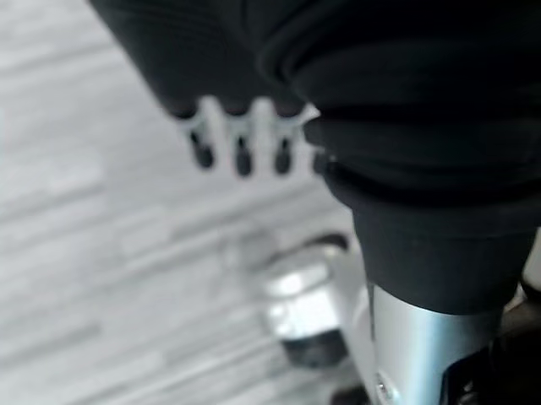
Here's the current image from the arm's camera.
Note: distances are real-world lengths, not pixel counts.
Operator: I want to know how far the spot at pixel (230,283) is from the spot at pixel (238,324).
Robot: 0.086m
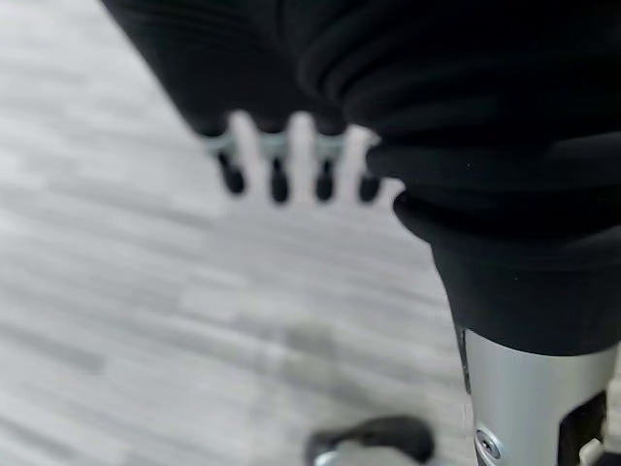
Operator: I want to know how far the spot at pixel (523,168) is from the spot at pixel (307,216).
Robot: 0.520m
